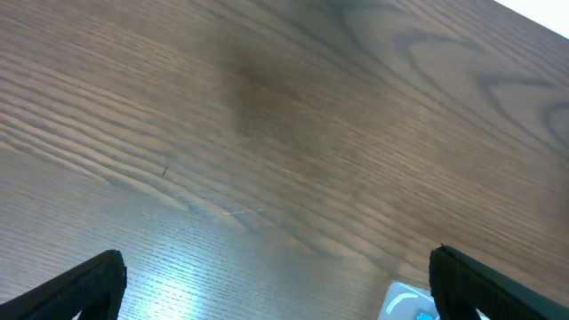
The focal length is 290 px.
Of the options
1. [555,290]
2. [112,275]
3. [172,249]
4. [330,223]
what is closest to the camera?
[112,275]

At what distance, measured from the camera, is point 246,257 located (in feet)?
0.942

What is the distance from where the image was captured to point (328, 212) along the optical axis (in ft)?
0.998

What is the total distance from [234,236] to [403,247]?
7.24 inches

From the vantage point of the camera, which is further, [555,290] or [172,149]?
[555,290]

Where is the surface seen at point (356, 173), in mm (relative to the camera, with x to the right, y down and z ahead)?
(75, 14, 311)

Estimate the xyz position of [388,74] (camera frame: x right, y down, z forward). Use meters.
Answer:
(0.115, -0.097, 0.324)

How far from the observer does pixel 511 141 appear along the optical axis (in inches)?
13.71

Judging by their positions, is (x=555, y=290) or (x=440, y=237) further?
(x=555, y=290)

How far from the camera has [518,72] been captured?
35.5cm

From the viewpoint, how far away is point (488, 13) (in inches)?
13.81

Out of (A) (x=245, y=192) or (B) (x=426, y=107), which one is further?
(B) (x=426, y=107)

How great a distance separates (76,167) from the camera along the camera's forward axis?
0.264m

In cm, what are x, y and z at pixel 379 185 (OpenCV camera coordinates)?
(10.1, 2.7, 31.5)

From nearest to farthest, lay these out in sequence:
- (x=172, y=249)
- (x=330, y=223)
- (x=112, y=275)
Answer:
(x=112, y=275)
(x=172, y=249)
(x=330, y=223)

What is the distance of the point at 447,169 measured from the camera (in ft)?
1.086

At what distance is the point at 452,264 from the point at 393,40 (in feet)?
1.007

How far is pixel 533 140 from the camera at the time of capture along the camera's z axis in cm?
35.4

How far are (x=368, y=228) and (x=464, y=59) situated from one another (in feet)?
0.765

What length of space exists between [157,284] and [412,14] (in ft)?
1.305

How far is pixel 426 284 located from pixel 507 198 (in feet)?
0.474

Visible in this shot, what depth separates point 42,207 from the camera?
0.258 m

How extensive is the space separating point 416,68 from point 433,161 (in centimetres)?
10.8
